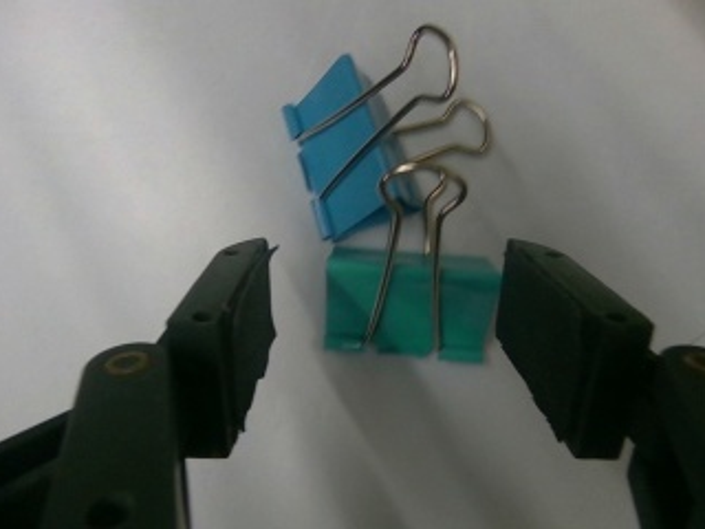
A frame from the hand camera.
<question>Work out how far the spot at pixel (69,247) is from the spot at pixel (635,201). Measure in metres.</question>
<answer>Approx. 0.165 m</answer>
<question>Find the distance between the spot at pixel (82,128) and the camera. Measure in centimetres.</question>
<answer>Approx. 14.6 cm</answer>
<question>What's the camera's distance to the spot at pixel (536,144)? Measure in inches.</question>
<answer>Approx. 5.5 in</answer>
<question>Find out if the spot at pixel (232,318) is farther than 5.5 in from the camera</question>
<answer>No</answer>
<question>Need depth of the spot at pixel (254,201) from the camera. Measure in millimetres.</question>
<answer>Approx. 141 mm</answer>
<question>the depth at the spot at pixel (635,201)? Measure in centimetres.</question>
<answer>Approx. 13.7 cm</answer>
